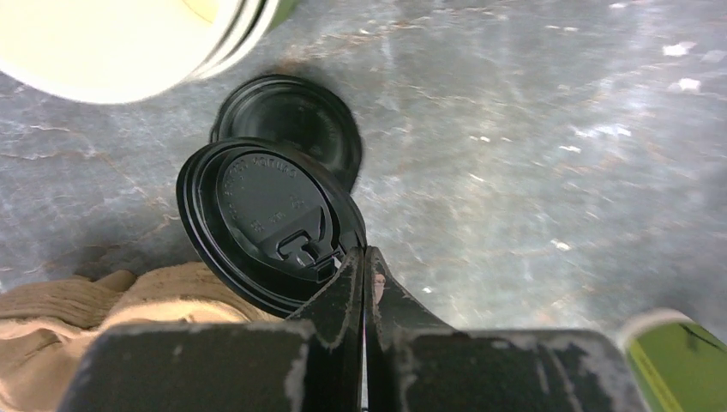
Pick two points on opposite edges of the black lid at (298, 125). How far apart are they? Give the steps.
Physical size ≈ 8.7 cm
Opposite edges: (226, 99), (361, 148)
Apparent size = sqrt((361 - 226)^2 + (148 - 99)^2) = 144 px
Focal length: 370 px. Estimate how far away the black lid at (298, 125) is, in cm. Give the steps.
Depth = focal length * physical size / apparent size = 370 * 8.7 / 144 = 22.4 cm
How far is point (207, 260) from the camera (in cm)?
17.4
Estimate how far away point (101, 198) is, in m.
0.278
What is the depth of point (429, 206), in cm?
27.0
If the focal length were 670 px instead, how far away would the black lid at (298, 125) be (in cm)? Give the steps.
Depth = focal length * physical size / apparent size = 670 * 8.7 / 144 = 40.5 cm
